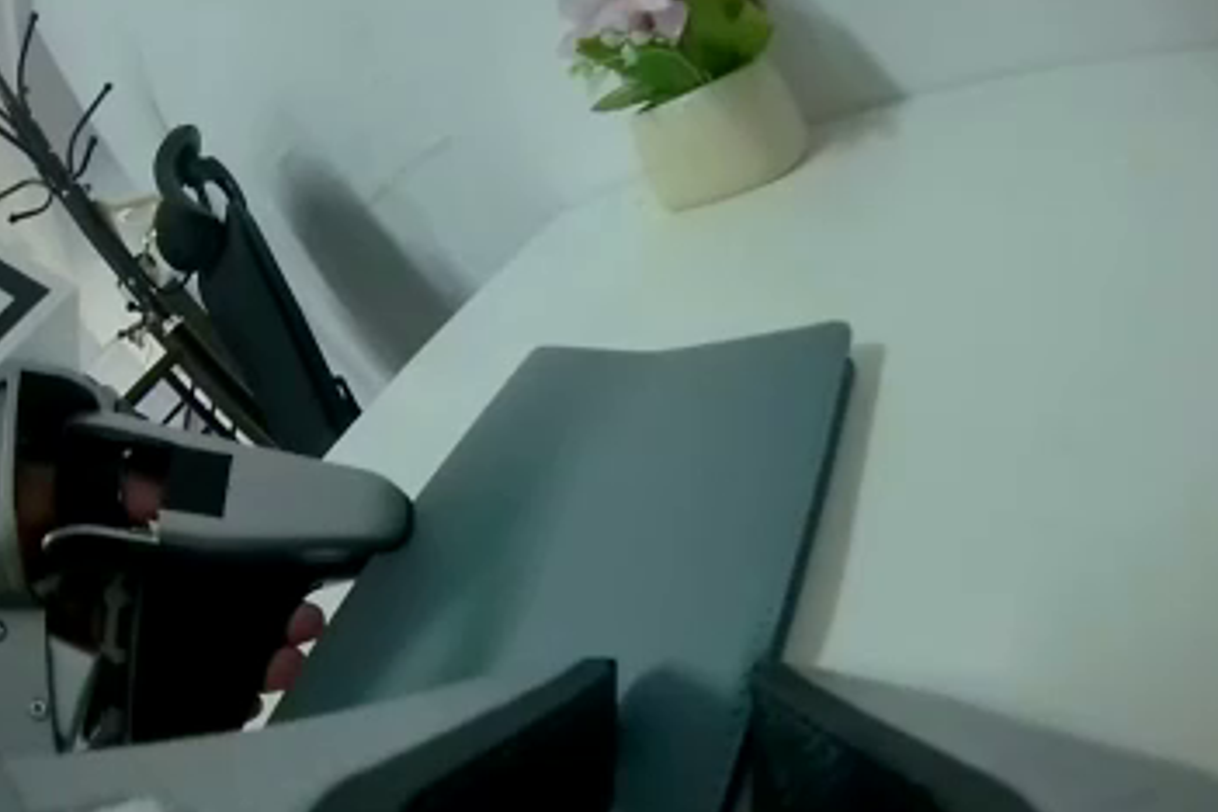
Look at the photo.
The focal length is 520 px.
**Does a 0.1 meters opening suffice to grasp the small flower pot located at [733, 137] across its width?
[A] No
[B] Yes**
[B]

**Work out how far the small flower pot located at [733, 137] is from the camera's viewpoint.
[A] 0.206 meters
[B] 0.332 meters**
[B]

